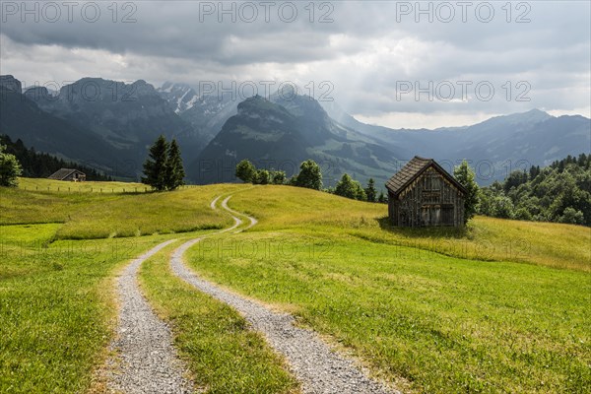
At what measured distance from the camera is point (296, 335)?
14164mm

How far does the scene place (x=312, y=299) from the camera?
18.6m

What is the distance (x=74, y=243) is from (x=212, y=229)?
66.2 feet

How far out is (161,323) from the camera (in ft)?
50.3

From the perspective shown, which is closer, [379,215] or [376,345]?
[376,345]

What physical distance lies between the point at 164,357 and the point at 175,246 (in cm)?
2995

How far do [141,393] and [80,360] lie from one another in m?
2.88

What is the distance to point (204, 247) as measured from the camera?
39.7 meters

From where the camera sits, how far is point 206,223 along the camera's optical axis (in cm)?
6125

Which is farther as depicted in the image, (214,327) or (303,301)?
(303,301)

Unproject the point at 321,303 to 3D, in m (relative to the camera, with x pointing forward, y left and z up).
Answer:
(17.88, -1.29, -5.27)

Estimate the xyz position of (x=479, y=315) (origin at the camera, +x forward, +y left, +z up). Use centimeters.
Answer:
(1870, -949, -613)

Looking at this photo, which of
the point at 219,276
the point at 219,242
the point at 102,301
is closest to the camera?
the point at 102,301

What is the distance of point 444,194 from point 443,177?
2.71 metres

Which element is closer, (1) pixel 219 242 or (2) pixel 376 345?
(2) pixel 376 345

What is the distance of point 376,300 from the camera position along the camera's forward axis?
19438 mm

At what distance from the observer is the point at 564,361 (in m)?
13.7

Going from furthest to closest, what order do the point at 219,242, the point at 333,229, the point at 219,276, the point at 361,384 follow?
the point at 333,229
the point at 219,242
the point at 219,276
the point at 361,384

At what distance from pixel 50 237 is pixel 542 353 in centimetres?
5484

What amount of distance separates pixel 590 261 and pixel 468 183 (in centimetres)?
1960

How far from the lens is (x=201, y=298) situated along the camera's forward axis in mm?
18562

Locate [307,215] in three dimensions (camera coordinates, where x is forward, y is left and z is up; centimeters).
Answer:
(6756, -230, -340)

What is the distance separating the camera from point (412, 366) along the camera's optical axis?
38.5ft
